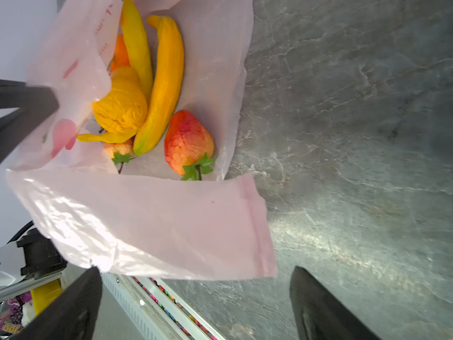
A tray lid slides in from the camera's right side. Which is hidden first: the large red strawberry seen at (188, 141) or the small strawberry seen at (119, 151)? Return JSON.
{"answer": "the large red strawberry"}
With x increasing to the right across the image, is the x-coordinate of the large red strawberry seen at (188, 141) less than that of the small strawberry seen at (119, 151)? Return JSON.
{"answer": "no"}
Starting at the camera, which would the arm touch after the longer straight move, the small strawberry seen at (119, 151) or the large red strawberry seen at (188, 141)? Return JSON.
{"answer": "the small strawberry"}
